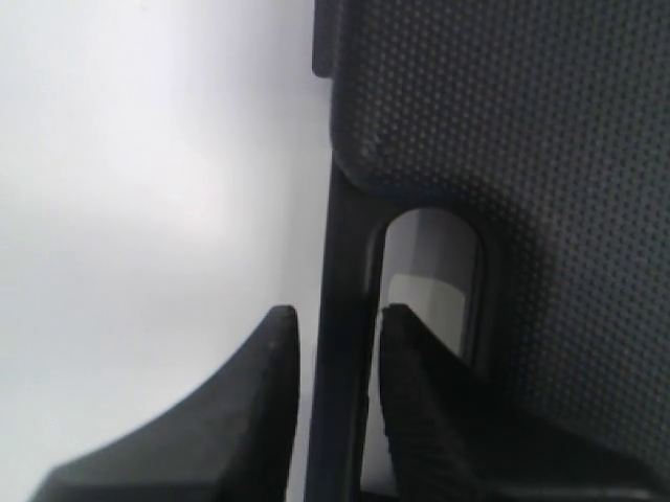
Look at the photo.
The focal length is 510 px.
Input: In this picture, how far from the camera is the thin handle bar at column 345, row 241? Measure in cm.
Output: 12.1 centimetres
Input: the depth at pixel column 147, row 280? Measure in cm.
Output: 18.2 centimetres
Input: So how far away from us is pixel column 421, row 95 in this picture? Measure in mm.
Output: 99 millimetres
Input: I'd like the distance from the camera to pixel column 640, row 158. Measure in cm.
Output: 9.3 centimetres
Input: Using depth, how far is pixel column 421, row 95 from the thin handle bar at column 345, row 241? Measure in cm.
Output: 3.9 centimetres
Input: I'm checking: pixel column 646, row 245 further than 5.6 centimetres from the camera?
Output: yes
